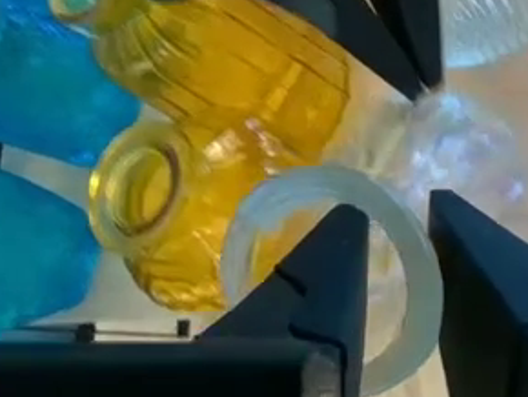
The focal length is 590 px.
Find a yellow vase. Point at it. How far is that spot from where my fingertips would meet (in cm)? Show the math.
Where the fingertips would meet: pixel (389, 217), depth: about 10.9 cm
Yellow vase: pixel (173, 177), depth: about 16.3 cm
Ahead = object depth - fingertip depth = 16.3 - 10.9 = 5.4 cm
Right of the fingertips: about -5.4 cm
Down from the fingertips: about -0.2 cm
Total distance = sqrt(ahead^2 + right^2 + down^2) = sqrt(5.4^2 + (-5.4)^2 + (-0.2)^2) = 7.6 cm
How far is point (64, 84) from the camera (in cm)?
26.7
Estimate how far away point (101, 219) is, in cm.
16.9
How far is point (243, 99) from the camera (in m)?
0.167
